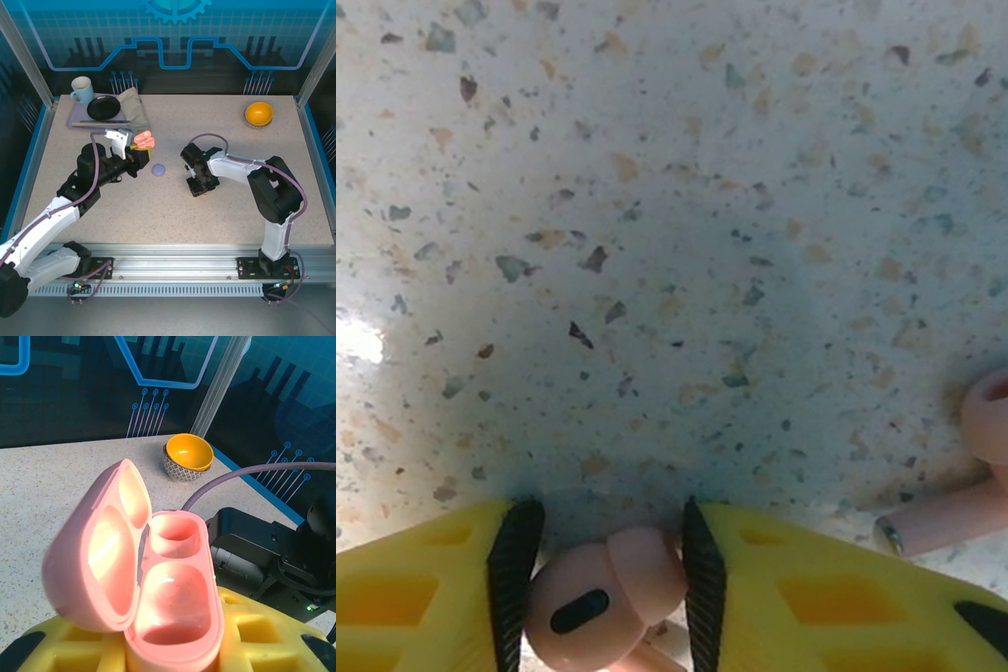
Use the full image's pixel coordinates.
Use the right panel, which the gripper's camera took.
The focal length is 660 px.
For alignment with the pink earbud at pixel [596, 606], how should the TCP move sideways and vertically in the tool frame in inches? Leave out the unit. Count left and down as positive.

0.0, 0.1

